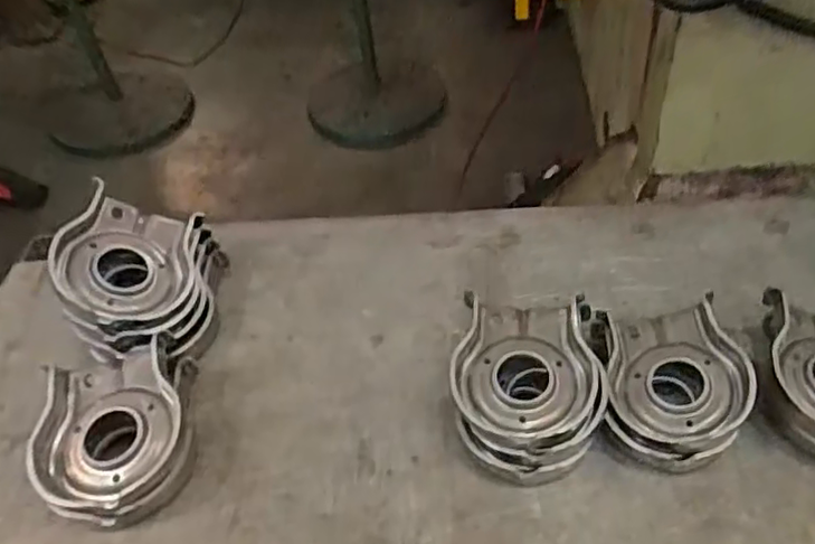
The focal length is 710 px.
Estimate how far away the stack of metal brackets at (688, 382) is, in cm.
54.2
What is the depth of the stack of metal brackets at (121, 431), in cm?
52.2
